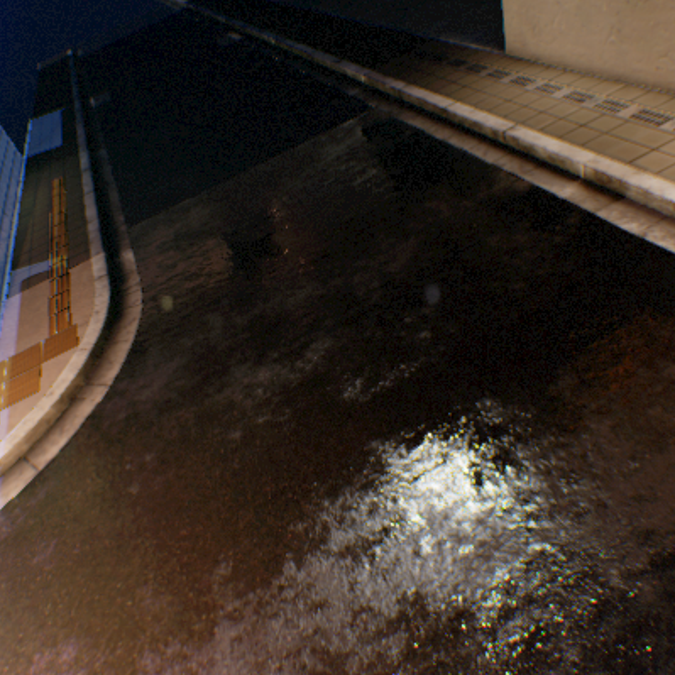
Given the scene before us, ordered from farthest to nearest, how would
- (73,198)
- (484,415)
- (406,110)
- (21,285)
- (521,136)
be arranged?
(73,198)
(406,110)
(21,285)
(521,136)
(484,415)

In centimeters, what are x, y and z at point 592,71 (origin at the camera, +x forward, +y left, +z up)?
(768, -349, 371)

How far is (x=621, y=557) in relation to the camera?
3672 mm

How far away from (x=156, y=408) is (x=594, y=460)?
4.01 meters

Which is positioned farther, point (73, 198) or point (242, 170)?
point (73, 198)

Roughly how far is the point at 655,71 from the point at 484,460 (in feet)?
18.5

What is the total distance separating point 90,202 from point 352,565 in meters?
8.45

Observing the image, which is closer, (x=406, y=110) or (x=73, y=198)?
(x=406, y=110)

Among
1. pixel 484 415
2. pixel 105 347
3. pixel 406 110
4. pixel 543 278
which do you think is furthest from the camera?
pixel 406 110

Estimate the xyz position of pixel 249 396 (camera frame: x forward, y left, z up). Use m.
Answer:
(5.40, 0.91, -0.57)

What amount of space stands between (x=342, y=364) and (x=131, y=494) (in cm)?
232

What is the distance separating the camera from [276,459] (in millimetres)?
4800

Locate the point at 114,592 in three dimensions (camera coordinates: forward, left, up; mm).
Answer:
(4289, 1796, -2016)

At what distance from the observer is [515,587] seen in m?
3.69

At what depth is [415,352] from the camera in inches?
207

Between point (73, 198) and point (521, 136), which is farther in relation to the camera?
point (73, 198)

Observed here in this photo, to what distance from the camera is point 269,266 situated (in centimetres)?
692

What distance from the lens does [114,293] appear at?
23.8 feet

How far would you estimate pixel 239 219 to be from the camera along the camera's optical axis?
26.3ft

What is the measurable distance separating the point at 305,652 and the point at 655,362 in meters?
3.39

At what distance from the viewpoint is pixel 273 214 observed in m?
7.85

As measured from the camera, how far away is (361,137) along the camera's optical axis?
8832 millimetres

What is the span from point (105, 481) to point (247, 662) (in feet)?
7.43
